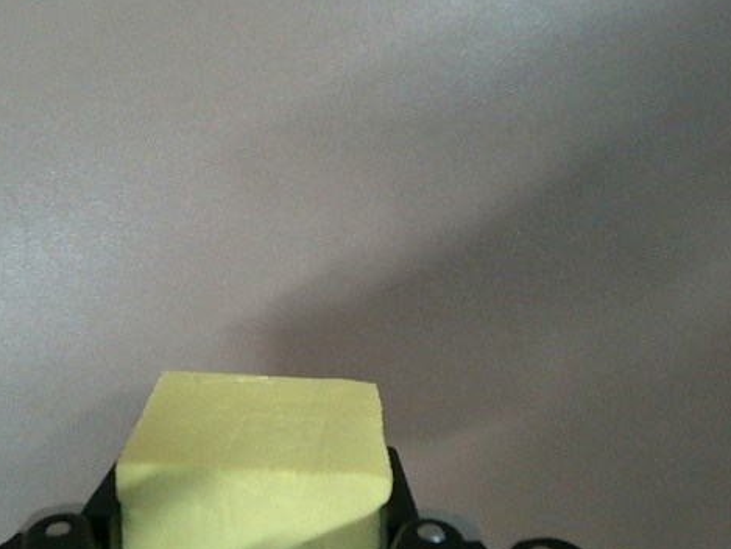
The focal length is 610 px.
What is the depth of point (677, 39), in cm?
23.3
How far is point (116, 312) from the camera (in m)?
0.237
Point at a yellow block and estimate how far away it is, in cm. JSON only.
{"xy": [253, 478], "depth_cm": 12.4}
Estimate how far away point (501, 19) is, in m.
0.229
